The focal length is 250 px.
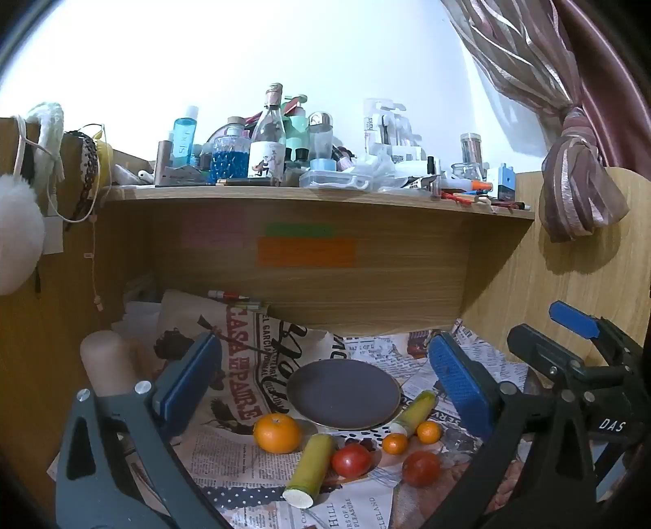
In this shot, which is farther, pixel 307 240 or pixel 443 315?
pixel 443 315

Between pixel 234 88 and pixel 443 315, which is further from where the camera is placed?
pixel 443 315

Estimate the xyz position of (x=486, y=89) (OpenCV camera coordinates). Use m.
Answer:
(0.447, -0.479, 0.459)

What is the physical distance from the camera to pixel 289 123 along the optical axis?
0.407m

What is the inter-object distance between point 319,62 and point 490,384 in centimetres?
66.1

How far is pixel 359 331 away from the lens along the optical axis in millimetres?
577

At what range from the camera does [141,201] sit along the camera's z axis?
0.272 meters

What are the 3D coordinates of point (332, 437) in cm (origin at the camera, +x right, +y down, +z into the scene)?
(0.9, 23.0, 27.1)

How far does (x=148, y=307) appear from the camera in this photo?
14.77 inches

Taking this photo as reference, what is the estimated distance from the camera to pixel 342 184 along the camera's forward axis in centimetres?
29.4

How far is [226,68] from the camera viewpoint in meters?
0.431

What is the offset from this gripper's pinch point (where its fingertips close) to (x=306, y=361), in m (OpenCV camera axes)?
(-0.039, 0.171, 0.358)

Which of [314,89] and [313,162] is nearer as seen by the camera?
[313,162]

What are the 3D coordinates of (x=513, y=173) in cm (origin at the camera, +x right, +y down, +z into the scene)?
(39.7, -18.6, 39.2)

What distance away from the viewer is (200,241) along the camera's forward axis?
0.486 metres

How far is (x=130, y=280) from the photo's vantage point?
0.381 metres

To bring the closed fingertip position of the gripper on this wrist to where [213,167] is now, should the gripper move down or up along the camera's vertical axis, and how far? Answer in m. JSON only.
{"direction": "up", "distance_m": 0.170}

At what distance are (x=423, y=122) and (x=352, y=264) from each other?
405mm

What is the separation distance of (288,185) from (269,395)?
341 mm

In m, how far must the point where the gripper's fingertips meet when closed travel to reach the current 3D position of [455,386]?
0.073

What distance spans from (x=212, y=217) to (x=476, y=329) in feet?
2.202

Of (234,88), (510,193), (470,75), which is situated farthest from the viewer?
(470,75)

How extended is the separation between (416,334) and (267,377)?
383 mm

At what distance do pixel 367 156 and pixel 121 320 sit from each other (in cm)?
51.7

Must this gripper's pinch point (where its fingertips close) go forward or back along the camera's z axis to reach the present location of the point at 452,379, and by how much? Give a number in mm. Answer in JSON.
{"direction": "back", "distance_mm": 47}

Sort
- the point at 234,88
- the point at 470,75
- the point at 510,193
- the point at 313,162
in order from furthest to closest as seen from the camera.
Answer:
1. the point at 470,75
2. the point at 234,88
3. the point at 510,193
4. the point at 313,162

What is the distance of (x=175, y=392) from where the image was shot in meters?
0.063
